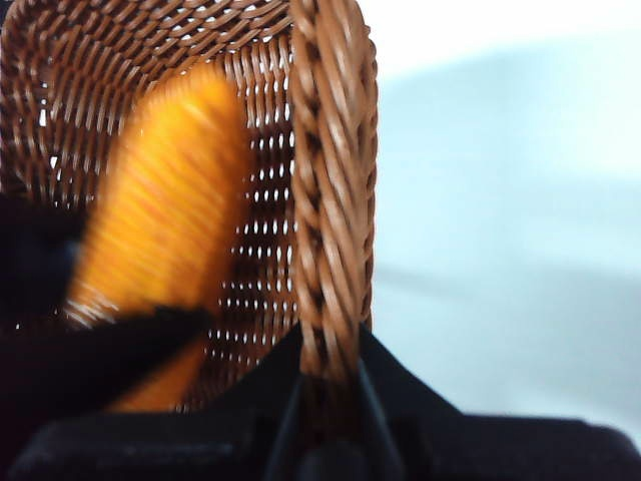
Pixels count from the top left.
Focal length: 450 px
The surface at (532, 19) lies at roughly thirty-one centimetres from the camera.
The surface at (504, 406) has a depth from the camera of twenty-five centimetres.
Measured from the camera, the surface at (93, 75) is twenty-four centimetres away.
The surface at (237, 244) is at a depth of twenty-one centimetres.
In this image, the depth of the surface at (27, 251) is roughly twenty-two centimetres.
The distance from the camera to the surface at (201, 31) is twenty-one centimetres.
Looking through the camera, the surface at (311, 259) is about ten centimetres away.
